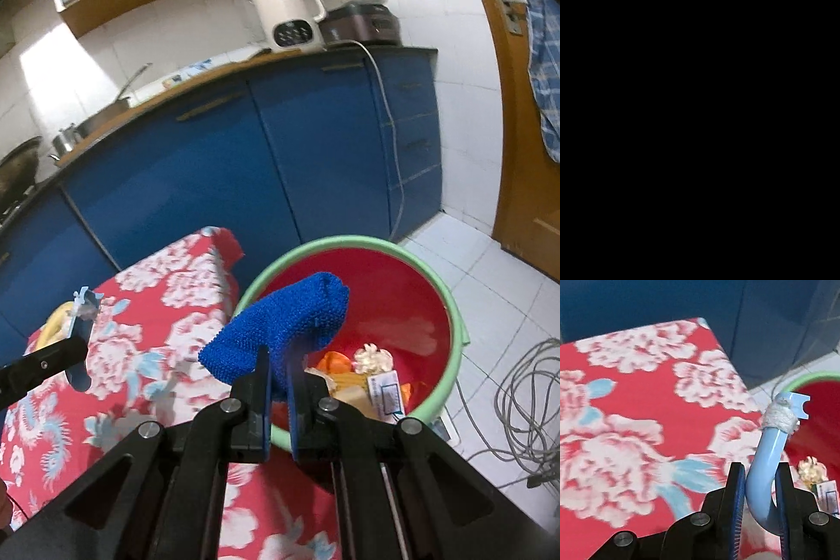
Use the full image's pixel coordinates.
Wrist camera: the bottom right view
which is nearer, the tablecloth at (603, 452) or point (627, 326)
The tablecloth at (603, 452).

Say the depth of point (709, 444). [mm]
About 253 millimeters.

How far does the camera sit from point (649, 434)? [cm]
About 25.7 centimeters.

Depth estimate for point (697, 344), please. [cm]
About 34.9 centimeters.

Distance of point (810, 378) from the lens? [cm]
About 33.0 centimeters.

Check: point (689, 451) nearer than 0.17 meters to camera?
No.

